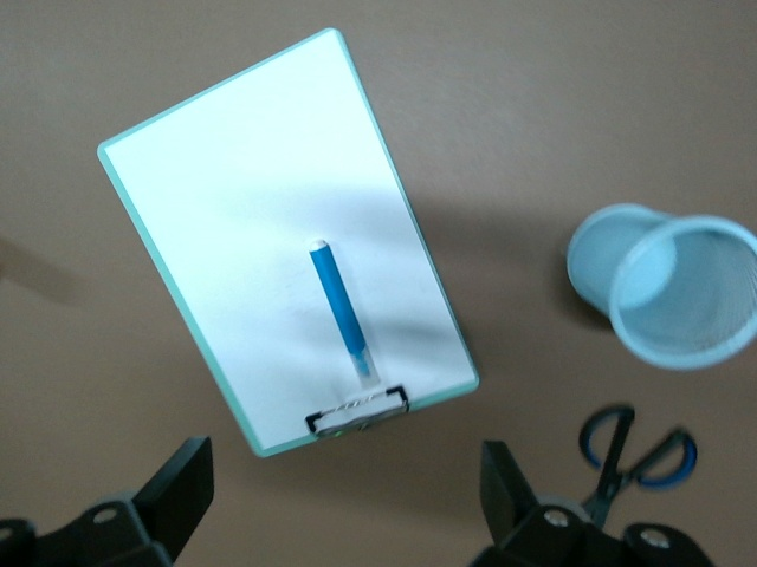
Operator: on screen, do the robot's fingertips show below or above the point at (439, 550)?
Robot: In the image, the robot's fingertips are above the point at (439, 550).
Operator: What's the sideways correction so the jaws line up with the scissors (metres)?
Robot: The lateral shift required before the jaws line up with the scissors is 0.218 metres to the right.
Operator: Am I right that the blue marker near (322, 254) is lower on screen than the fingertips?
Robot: No.
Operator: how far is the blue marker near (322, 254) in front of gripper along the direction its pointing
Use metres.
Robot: The forward offset of the blue marker from the gripper's fingertips along the tool axis is 0.212 metres.
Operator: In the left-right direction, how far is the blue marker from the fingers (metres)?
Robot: Lining my fingers up with the blue marker takes a sideways move of 0.034 metres to the left.
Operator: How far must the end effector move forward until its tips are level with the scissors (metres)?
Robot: The forward distance from the fingertips along the gripper's axis to the scissors is 0.221 metres.
